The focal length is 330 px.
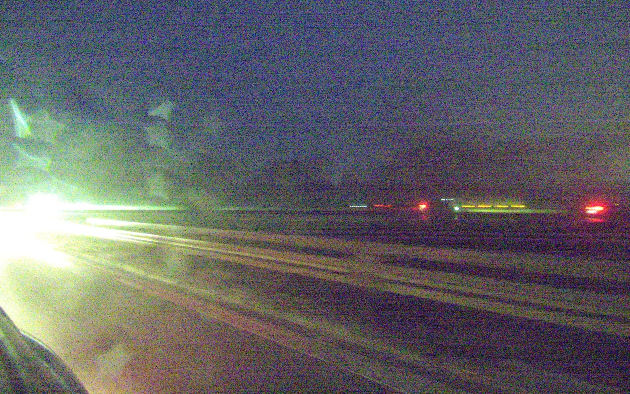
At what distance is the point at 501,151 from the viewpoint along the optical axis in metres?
6.84

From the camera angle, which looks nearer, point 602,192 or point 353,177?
point 602,192

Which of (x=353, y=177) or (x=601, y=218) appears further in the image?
(x=353, y=177)

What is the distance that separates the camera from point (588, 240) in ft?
23.8

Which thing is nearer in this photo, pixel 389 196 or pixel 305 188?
pixel 389 196

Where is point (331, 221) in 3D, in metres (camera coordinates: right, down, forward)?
(1.72, 1.99, 26.54)

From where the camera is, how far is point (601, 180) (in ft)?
22.2

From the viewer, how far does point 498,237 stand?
863 cm

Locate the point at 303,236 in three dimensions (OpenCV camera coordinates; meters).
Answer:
(-0.30, 1.75, 14.47)

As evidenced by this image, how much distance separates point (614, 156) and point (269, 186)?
7211cm

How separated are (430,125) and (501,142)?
5.41 feet

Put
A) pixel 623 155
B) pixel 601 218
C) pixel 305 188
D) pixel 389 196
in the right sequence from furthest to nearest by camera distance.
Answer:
1. pixel 305 188
2. pixel 389 196
3. pixel 601 218
4. pixel 623 155

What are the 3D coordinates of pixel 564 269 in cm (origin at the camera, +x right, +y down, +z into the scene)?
(556, 155, 715)

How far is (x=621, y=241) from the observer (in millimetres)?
7632

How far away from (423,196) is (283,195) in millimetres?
70313

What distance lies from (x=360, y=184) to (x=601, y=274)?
5834mm

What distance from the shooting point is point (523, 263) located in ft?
25.3

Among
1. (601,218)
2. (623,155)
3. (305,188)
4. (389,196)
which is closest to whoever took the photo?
(623,155)

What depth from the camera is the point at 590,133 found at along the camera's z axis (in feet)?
24.2

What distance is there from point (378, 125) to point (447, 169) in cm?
210

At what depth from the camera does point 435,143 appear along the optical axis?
782cm

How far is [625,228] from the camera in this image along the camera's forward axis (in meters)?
7.58

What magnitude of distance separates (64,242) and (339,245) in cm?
944
